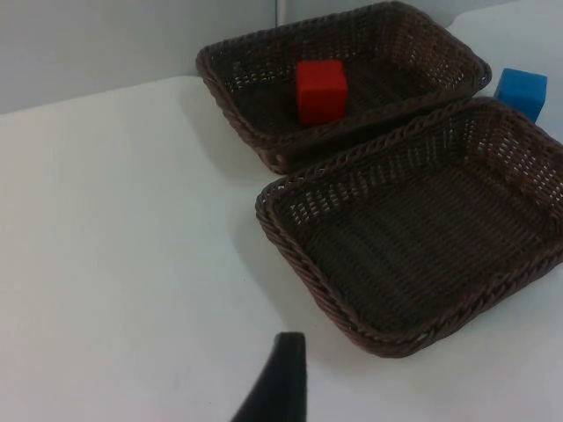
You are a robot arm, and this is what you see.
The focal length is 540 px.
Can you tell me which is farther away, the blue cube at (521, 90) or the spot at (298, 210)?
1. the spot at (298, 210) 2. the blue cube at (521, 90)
2
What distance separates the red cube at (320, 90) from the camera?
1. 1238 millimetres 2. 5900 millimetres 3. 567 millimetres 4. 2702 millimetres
3
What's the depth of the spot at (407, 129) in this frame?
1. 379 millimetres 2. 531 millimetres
2
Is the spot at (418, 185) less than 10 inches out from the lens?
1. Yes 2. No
2
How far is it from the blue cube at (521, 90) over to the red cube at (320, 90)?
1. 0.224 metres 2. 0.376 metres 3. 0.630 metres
1
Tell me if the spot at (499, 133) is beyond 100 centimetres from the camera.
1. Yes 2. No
2
